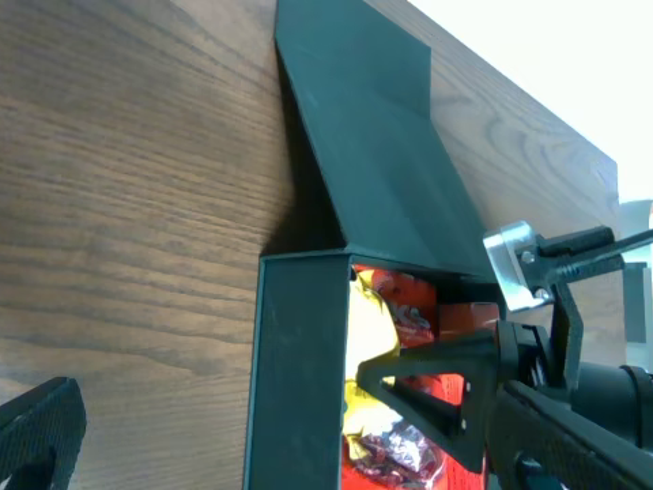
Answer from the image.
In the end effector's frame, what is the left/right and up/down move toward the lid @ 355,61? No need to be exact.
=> Right by 6 cm, then up by 5 cm
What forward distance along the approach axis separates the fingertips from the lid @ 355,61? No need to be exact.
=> Approx. 34 cm
